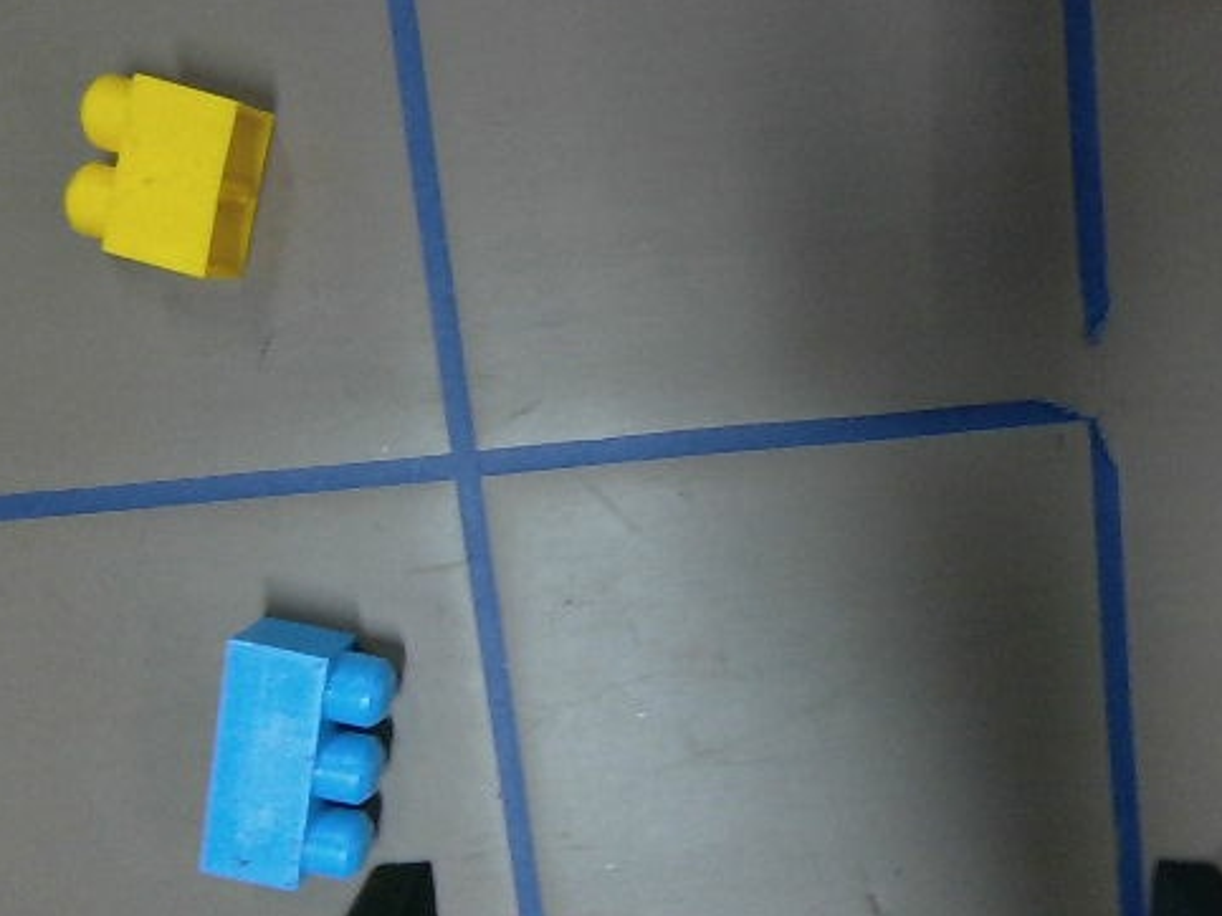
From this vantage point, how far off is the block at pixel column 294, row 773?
43.9 cm

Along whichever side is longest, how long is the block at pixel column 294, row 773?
9.8 cm

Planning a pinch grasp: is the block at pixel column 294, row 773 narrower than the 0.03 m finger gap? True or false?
False

